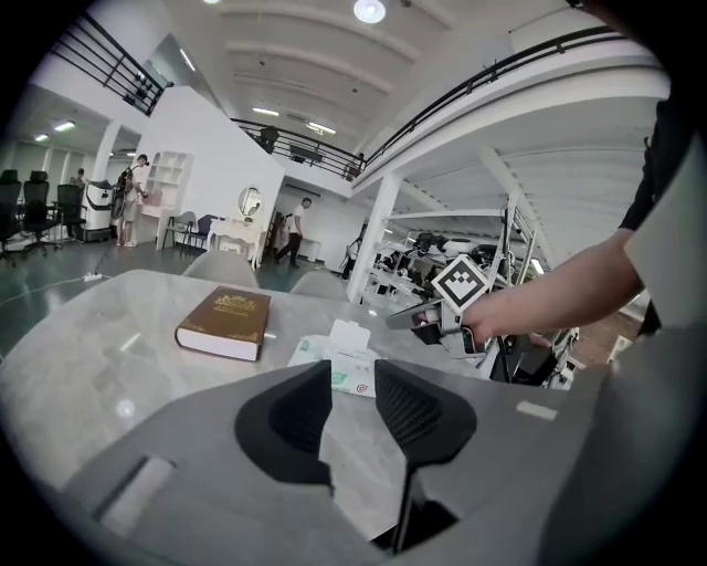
Say whether the spot at pixel 242,208 sits closer to the lens than the spot at pixel 482,301 does.
A. Yes
B. No
B
What's the z-distance of the spot at pixel 241,168 from the camera?
A. 4.44 m
B. 12.23 m
C. 7.37 m
D. 2.67 m
D
Depth estimate for the spot at pixel 446,275, please.
A. 0.13 m
B. 0.07 m
C. 0.24 m
D. 0.04 m
C
need distance the spot at pixel 239,226 to the spot at pixel 446,275
A. 3.43 m
B. 1.60 m
A
